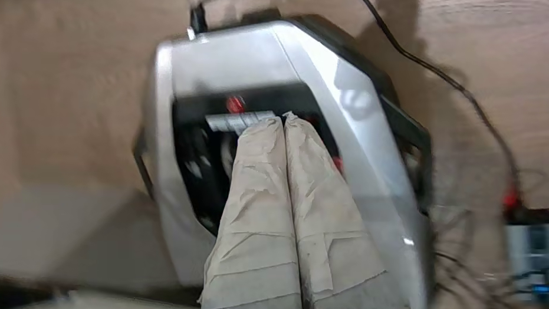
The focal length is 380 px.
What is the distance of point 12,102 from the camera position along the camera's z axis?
122.7cm

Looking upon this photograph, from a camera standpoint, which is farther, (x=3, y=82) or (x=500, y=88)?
(x=3, y=82)

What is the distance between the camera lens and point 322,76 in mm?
597

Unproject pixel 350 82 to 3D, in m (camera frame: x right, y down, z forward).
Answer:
(0.117, -0.112, 0.601)

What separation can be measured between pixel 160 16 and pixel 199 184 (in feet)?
1.449

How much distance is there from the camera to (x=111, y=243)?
1065 millimetres

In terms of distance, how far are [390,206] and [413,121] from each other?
147 mm

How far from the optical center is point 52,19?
3.328 ft

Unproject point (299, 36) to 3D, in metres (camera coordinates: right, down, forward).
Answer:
(0.036, -0.176, 0.572)

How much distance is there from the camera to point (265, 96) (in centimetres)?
63.3

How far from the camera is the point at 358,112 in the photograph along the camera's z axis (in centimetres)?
61.1

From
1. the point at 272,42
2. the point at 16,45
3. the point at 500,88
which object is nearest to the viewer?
the point at 272,42

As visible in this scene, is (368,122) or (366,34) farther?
(366,34)

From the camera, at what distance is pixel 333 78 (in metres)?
0.598

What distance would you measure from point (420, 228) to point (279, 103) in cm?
33.2

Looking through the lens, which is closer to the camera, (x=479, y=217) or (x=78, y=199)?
(x=479, y=217)

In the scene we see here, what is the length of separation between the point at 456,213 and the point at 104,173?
3.485ft

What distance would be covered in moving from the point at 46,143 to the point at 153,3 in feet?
2.315

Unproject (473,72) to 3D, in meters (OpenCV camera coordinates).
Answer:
(0.395, -0.162, 0.778)

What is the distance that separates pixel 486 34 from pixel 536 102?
0.172 m

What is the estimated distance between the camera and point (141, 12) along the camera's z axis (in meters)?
0.923

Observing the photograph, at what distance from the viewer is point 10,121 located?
127.4 cm

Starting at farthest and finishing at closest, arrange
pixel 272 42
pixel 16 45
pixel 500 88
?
1. pixel 16 45
2. pixel 500 88
3. pixel 272 42
